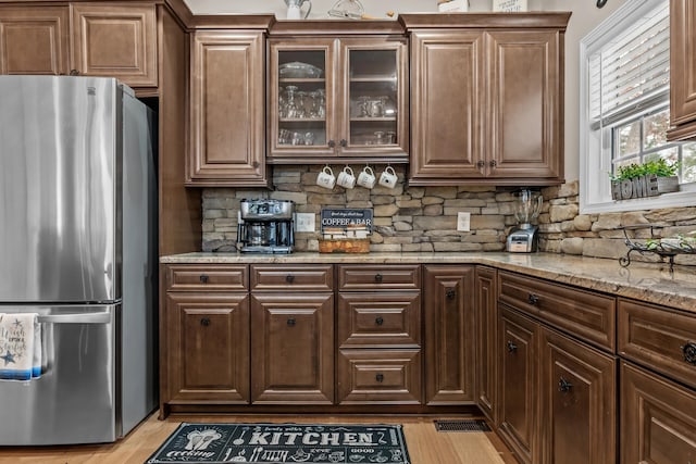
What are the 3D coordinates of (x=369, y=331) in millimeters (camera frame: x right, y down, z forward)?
(118, 559, 2443)

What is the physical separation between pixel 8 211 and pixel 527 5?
130 inches

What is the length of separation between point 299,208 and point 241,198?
1.34ft

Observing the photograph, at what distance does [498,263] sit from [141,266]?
186 cm

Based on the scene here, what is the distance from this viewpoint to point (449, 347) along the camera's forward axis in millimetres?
2438

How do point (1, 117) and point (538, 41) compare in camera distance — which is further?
point (538, 41)

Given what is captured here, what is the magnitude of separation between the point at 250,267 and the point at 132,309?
0.64 metres

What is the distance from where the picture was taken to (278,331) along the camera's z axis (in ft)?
7.97

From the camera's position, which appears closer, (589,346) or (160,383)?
(589,346)

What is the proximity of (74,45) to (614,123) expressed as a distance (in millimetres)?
2980

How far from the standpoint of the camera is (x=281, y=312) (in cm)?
243

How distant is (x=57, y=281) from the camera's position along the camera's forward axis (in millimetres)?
2074

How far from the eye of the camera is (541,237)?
291 centimetres

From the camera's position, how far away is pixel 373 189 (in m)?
3.07

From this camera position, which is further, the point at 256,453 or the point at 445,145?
the point at 445,145

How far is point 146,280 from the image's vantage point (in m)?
2.42

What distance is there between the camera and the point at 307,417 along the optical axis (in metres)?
2.47

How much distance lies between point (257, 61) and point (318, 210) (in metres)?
1.04

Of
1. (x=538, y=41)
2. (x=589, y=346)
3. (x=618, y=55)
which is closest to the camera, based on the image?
(x=589, y=346)

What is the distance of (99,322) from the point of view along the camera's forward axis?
2096 mm

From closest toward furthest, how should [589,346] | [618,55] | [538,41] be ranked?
[589,346] → [618,55] → [538,41]

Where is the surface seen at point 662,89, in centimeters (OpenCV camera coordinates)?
(139, -63, 193)

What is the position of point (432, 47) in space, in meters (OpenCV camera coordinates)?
(0.52, -1.15, 2.71)
